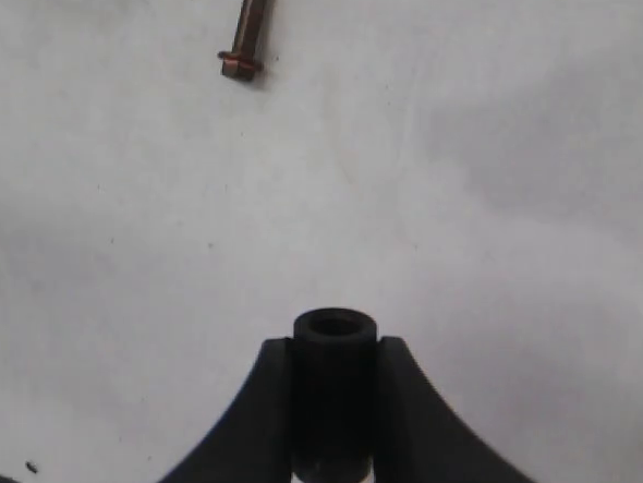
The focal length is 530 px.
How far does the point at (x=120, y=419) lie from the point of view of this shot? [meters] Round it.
approx. 0.29 m
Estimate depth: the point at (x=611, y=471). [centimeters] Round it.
approx. 24 cm
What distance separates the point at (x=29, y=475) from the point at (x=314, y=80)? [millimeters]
approx. 266 mm
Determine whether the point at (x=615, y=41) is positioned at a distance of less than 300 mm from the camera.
yes
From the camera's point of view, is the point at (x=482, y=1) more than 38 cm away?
no
